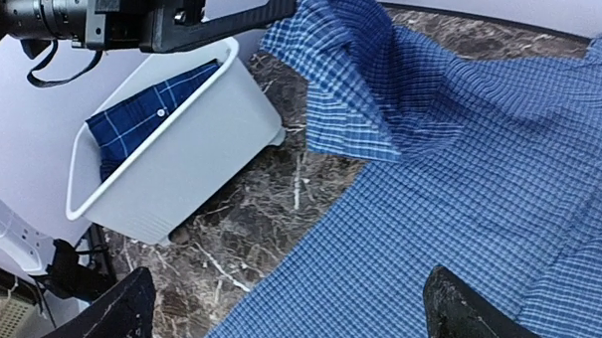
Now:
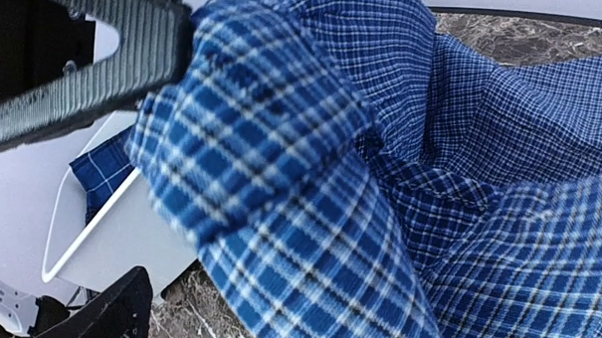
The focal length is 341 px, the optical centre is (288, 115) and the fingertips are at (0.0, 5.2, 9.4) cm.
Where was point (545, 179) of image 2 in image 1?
[486, 142]
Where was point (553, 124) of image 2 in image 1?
[494, 103]
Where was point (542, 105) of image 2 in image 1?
[488, 89]
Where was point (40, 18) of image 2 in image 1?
out of view
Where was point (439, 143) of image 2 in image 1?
[407, 112]
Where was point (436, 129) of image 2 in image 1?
[406, 101]
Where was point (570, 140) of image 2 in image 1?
[506, 116]
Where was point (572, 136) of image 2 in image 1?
[508, 113]
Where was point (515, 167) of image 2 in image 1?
[464, 132]
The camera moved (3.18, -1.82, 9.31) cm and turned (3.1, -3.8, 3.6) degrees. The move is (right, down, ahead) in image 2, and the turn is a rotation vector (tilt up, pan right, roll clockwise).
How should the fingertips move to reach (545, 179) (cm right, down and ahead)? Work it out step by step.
Match in image 1: (486, 142)
Lens distortion: too large to triangulate
Estimated depth ≈ 22.1 cm
Right of the camera ≈ 21.1 cm
Down from the camera ≈ 5.2 cm
From the fingertips = (right, down, depth) - fingertips = (21.1, 5.2, 22.1) - (0.0, 5.2, 9.4) = (21.1, 0.0, 12.7) cm
Between the fingers? no
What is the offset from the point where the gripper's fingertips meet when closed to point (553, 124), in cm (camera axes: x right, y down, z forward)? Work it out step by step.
Match in image 1: (494, 103)
Lens distortion: too large to triangulate
Estimated depth ≈ 21.4 cm
Right of the camera ≈ 21.1 cm
Down from the camera ≈ 0.7 cm
From the fingertips = (right, down, depth) - fingertips = (21.1, 0.7, 21.4) - (0.0, 5.2, 9.4) = (21.1, -4.5, 12.0) cm
Between the fingers? no
